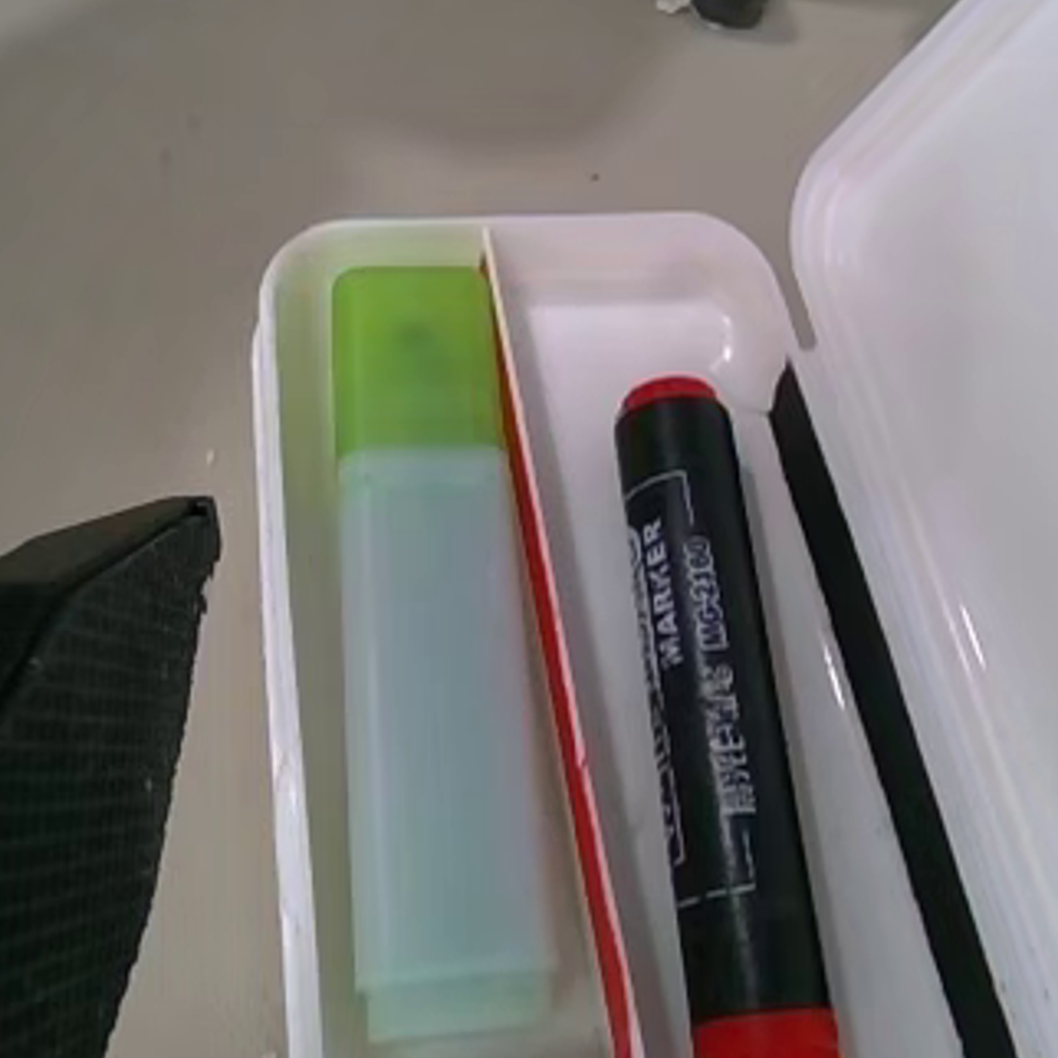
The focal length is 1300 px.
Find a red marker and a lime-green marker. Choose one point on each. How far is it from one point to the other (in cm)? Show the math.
Red marker: pixel (740, 869), depth ≈ 17.1 cm
Lime-green marker: pixel (448, 754), depth ≈ 18.0 cm
Gap across the image ≈ 4.1 cm
Depth gap = 18.0 − 17.1 = 0.9 cm
Distance = √(gap across the image² + depth gap²) = √(4.1² + 0.9²) = 4.2 cm
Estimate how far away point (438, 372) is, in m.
0.209
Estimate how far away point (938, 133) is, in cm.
21.4
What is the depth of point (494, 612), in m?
0.191
